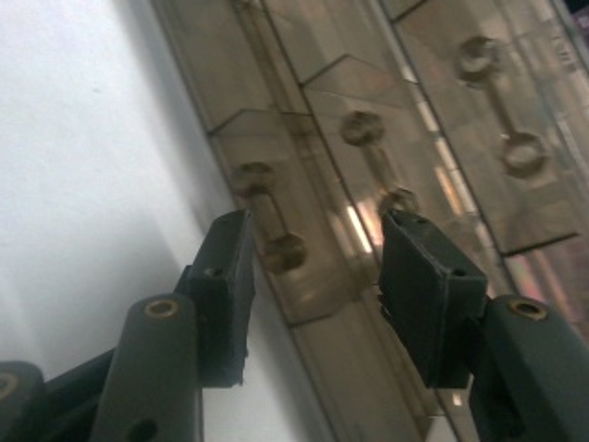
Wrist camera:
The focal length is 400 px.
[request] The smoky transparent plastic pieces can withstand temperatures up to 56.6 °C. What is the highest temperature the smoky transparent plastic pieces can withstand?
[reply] 56.6 °C
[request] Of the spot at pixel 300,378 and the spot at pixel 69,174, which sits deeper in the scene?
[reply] spot at pixel 300,378
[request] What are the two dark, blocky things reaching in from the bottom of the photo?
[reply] They are the fingers of a gripper.
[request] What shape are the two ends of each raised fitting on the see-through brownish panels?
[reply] Round
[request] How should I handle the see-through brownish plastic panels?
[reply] Touch them gently, since clear plastic can scratch or crack.
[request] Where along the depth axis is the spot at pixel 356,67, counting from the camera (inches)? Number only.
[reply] 4.7
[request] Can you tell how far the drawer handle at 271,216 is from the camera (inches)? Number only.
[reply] 4.7
